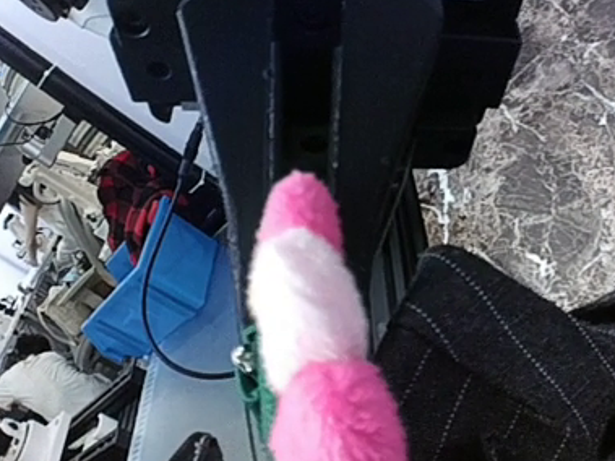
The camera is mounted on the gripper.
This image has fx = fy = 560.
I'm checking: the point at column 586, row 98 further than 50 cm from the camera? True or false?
False.
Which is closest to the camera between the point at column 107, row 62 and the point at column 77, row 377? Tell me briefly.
Going with the point at column 107, row 62.
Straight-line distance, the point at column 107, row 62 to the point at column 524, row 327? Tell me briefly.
Around 73.8 cm, point to point.
